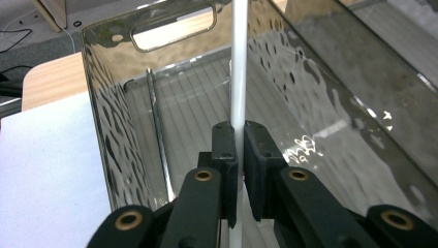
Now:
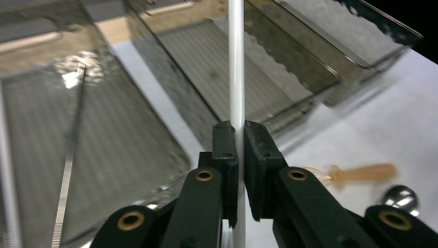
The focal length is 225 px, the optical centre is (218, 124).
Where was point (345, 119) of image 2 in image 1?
out of view
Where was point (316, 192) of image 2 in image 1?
on the gripper
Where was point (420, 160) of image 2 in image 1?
out of view
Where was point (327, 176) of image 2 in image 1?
out of view
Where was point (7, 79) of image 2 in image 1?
[156, 76]
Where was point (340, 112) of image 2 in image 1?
out of view
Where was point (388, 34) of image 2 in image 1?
out of view
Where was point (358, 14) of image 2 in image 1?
out of view
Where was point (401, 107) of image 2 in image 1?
out of view
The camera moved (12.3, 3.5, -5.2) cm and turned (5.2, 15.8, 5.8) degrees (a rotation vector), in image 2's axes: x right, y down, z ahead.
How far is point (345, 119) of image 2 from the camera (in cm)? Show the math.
Match in image 1: out of view, so can't triangulate
Estimated depth ≈ 31.5 cm
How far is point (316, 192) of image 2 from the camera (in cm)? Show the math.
Match in image 1: it moves with the camera, so can't triangulate
Estimated depth ≈ 5.9 cm
